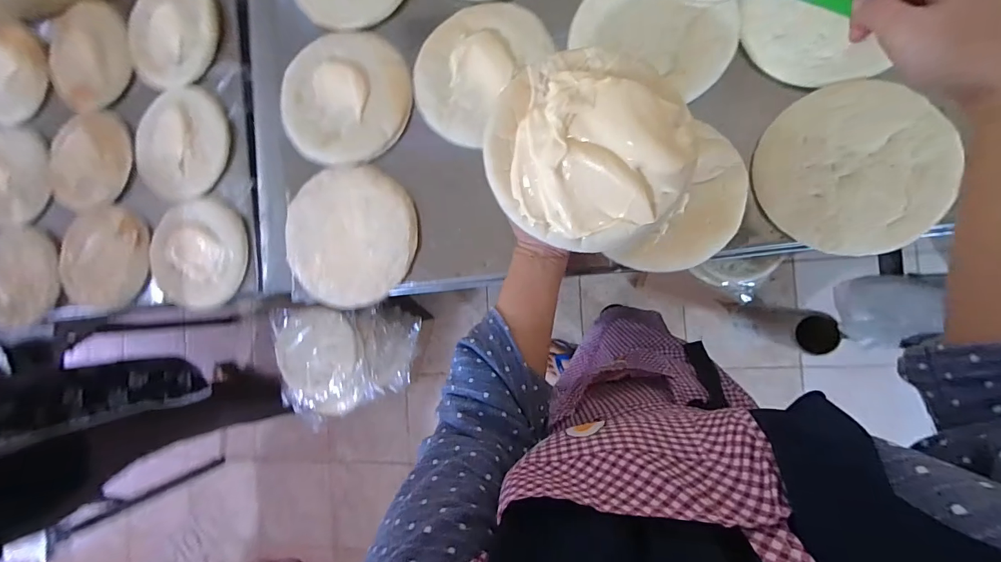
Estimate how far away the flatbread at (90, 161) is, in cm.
84.2
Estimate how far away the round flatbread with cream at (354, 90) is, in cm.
62.0
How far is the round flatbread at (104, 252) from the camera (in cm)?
81.5
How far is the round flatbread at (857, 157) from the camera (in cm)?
49.4
